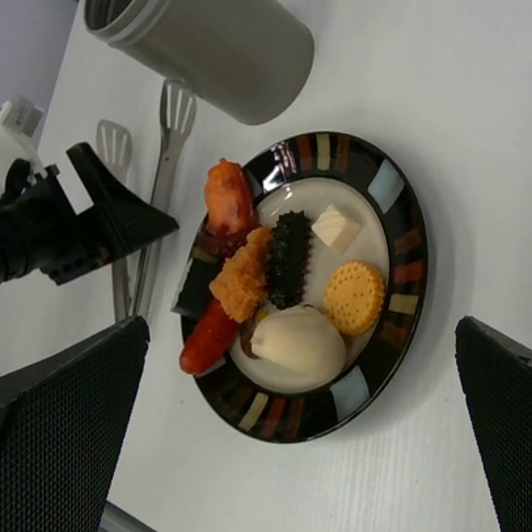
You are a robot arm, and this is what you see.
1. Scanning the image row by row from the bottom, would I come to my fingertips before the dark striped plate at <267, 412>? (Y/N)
N.
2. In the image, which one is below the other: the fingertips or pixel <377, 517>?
Pixel <377, 517>.
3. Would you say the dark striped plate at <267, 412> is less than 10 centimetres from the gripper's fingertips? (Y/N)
N.
